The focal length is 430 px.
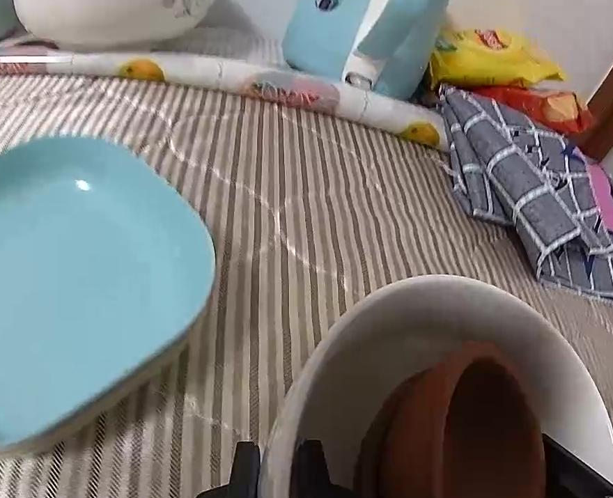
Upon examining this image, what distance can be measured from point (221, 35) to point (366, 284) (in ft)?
1.191

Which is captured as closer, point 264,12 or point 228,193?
point 228,193

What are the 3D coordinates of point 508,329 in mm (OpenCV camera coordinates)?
(66, 23, 127)

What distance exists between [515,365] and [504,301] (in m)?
0.026

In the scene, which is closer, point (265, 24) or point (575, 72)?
point (265, 24)

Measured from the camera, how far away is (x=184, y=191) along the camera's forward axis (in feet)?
0.817

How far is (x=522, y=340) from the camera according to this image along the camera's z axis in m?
0.128

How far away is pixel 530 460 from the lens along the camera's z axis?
11.3cm

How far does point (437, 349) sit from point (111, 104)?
0.289 meters

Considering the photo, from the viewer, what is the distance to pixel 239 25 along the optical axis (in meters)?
0.480

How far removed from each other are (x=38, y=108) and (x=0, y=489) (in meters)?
0.269

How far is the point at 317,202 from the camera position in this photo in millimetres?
280

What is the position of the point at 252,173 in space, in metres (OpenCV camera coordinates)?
(-0.035, -0.051, 0.282)

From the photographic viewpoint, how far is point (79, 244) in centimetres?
18.4

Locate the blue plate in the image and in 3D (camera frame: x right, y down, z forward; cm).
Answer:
(40,286), at (-11.8, 1.1, 16.5)

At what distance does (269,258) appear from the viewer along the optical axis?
0.234m

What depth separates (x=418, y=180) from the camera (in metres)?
0.350

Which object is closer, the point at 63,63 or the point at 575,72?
the point at 63,63
